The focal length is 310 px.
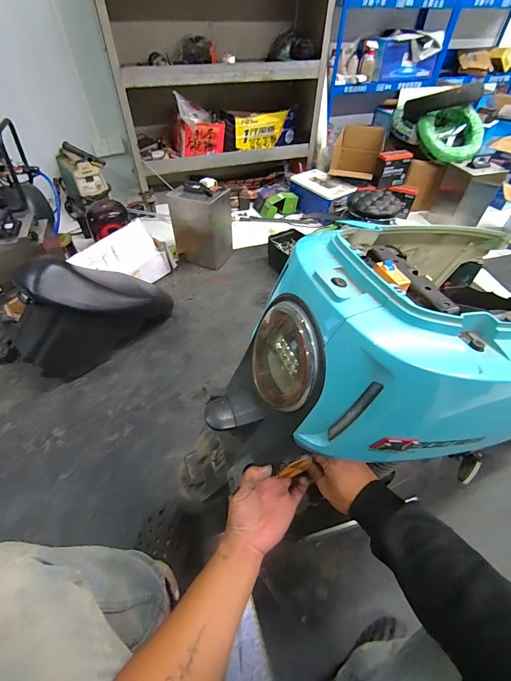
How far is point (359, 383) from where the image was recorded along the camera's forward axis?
34.3 cm

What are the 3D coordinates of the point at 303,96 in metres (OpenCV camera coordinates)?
(0.271, -1.381, 1.771)

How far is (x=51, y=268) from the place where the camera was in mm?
896

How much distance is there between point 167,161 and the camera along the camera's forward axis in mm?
1686

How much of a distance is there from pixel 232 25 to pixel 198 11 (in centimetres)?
21.1

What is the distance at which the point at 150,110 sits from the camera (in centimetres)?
156.3

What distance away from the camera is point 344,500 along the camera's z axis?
1.460 ft

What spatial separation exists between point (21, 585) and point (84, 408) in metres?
0.755

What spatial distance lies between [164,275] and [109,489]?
3.020 ft

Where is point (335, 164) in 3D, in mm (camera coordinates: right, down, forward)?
(547, -1197, 2128)

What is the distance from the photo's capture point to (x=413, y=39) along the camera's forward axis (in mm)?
1749

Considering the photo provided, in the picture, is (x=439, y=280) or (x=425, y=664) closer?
(x=425, y=664)

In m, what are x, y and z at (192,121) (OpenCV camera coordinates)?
(-0.310, -1.074, 1.534)

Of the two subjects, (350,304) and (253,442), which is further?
(253,442)

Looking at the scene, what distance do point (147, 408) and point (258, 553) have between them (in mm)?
709

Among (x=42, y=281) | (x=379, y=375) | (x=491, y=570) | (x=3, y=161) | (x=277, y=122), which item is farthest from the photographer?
(x=277, y=122)

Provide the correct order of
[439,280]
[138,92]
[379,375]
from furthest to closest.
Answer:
[138,92], [439,280], [379,375]

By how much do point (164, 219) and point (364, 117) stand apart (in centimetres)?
146.8

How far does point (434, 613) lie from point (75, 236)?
186.2cm

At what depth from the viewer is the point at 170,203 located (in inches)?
53.81

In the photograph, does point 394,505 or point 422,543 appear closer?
point 422,543

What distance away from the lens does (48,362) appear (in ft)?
3.292

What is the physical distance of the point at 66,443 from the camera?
945 millimetres
